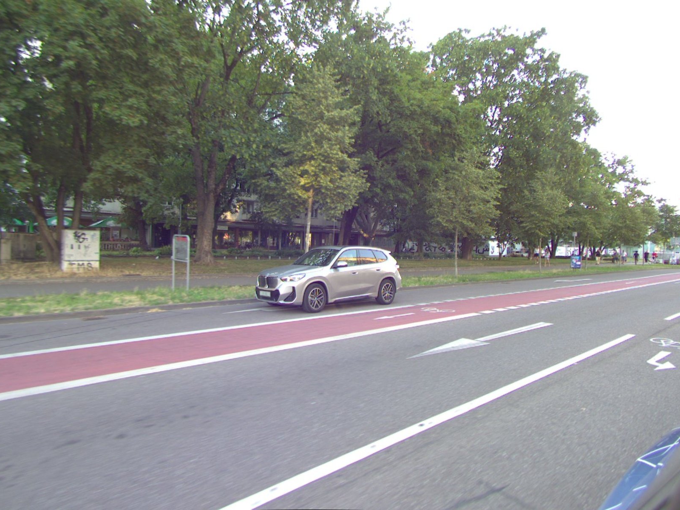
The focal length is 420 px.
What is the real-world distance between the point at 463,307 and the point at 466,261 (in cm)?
2310

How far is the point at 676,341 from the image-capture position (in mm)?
7515

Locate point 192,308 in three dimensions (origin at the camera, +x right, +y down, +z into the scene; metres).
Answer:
(-3.68, 1.28, 10.31)

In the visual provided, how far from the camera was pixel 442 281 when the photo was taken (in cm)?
1887

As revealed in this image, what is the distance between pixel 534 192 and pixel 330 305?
26375 mm

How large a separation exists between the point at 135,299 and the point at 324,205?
678 centimetres

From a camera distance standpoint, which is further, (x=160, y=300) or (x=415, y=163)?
(x=415, y=163)

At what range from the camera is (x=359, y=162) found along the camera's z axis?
16.5 meters

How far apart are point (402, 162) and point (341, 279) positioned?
37.0 ft

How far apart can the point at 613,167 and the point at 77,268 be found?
208 feet

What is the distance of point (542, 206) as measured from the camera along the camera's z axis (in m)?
29.5

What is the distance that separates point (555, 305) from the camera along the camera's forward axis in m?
12.0

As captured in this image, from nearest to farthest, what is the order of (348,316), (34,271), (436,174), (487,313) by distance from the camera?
(348,316) → (487,313) → (34,271) → (436,174)

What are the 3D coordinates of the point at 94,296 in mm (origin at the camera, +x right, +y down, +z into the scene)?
(-6442, 1059, 10716)

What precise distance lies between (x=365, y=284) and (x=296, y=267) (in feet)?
6.78

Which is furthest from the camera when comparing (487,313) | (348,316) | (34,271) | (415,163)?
(415,163)

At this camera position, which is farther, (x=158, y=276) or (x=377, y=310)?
(x=158, y=276)

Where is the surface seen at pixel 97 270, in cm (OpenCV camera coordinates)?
(-897, 57, 1503)

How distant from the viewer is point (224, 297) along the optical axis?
37.9 feet

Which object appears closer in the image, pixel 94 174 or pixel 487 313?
pixel 487 313

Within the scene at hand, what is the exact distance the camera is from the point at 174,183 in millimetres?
19927

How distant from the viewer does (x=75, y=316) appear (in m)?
8.82

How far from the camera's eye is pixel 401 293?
48.8ft
